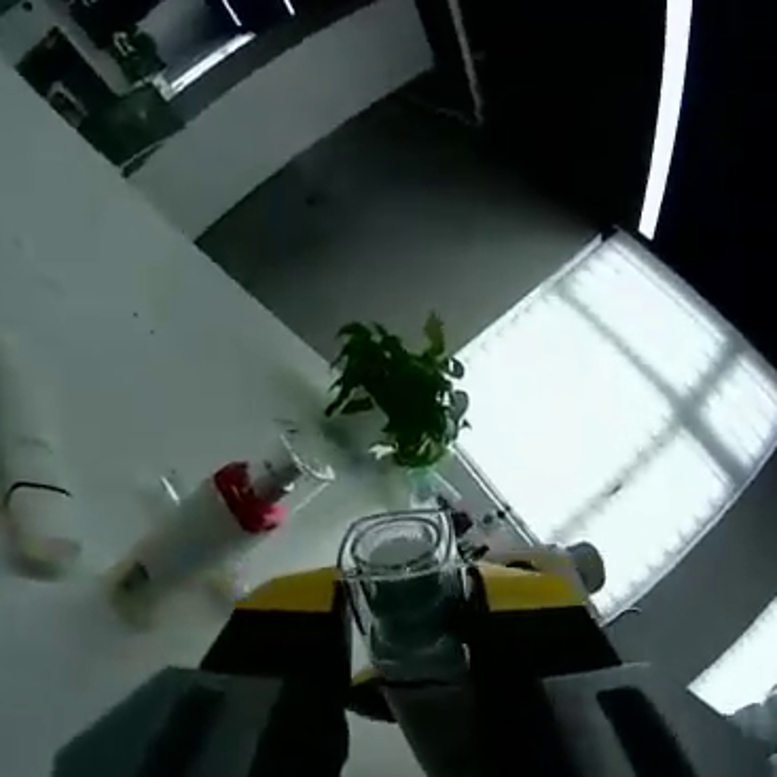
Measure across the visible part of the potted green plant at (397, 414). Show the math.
Actual size ≈ 32.6 cm
Edge pixels: (388, 331), (403, 466)
Apparent size = √((403 − 388)² + (466 − 331)²) = 136 px
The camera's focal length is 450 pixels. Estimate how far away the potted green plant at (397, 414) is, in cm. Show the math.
Distance from the camera = focal length × actual size ÷ apparent size = 450 × 32.6 ÷ 136 = 107.9 cm
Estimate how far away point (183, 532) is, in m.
0.198
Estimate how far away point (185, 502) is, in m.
0.207
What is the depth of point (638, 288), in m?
2.607
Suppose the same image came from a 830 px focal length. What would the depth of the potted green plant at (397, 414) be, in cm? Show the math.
Distance from the camera = focal length × actual size ÷ apparent size = 830 × 32.6 ÷ 136 = 199.0 cm
